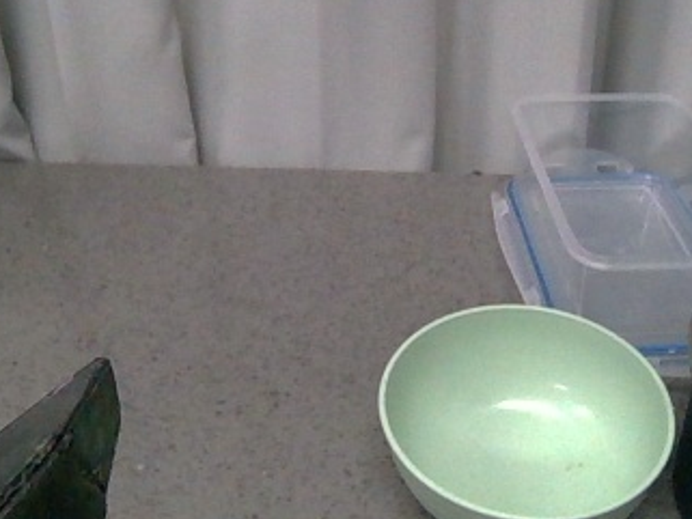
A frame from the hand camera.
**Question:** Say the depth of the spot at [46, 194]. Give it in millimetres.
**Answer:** 673 mm

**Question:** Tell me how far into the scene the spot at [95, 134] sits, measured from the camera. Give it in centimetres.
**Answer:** 68.5 cm

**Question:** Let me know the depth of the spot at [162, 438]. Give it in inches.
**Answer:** 18.3 in

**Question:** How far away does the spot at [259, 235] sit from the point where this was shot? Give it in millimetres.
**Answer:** 619 mm

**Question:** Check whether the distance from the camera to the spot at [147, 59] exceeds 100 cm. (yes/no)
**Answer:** No

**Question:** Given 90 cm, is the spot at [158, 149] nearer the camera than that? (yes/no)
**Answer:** Yes

